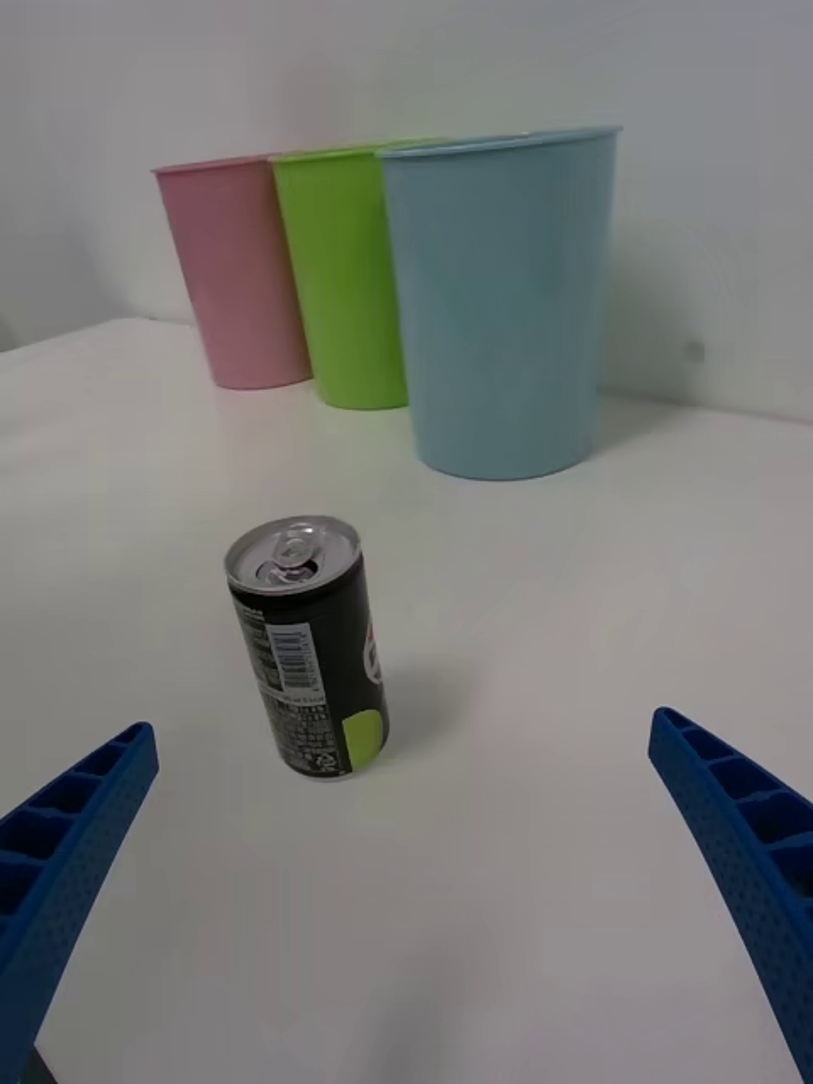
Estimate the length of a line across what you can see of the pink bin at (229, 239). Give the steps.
Real size ≈ 22.2 cm
Opposite edges: (212, 161), (257, 387)
Size in pixels = √((257 − 212)² + (387 − 161)²) = 230 px
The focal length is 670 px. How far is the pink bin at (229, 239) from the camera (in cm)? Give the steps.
Depth = focal length × real size / size in pixels = 670 × 22.2 / 230 = 64.7 cm
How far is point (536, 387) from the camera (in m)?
0.469
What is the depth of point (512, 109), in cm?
57.4
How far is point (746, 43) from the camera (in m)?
0.457
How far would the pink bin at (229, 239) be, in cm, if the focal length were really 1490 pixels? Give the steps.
Depth = focal length × real size / size in pixels = 1490 × 22.2 / 230 = 143.8 cm
